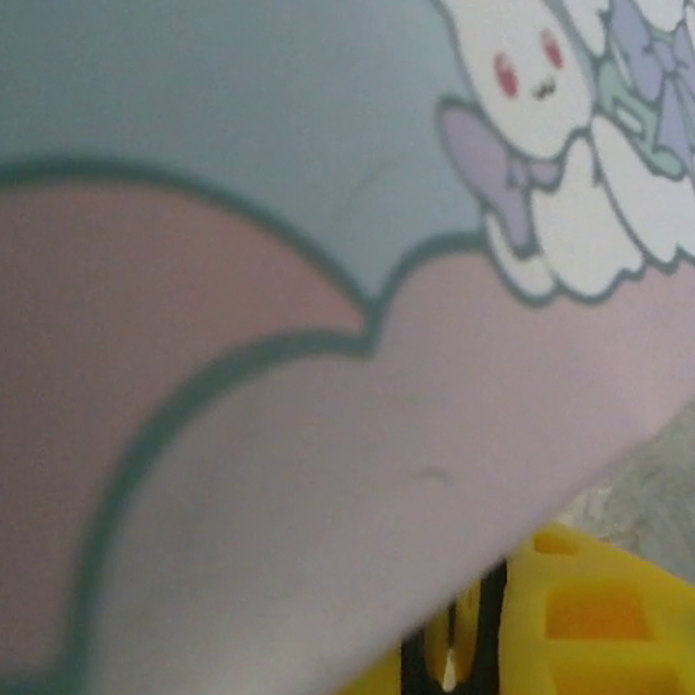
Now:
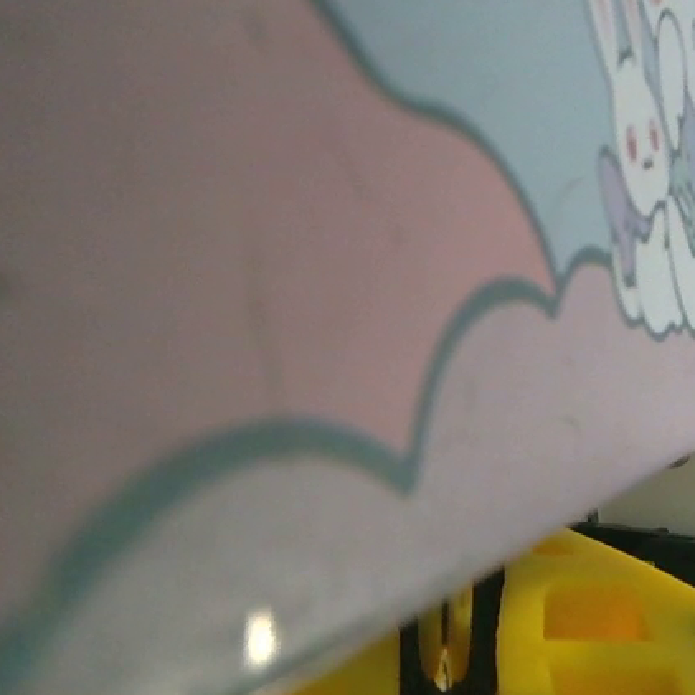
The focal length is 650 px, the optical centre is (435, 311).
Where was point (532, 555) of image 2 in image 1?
on the gripper
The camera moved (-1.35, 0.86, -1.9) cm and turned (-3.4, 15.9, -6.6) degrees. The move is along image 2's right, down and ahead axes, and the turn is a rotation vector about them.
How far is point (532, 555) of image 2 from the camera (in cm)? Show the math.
In image 1: it moves with the camera, so can't triangulate
Estimated depth ≈ 7.4 cm
